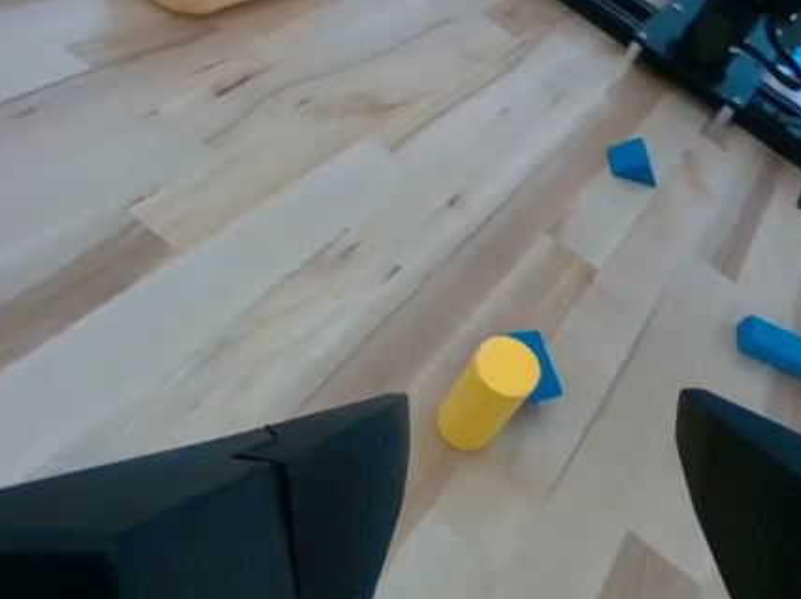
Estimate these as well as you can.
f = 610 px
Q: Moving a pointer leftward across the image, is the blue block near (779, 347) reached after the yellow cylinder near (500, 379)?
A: No.
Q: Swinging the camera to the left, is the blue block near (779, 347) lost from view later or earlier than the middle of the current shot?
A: Earlier.
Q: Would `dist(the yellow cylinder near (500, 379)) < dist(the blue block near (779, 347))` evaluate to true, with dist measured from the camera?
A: Yes.
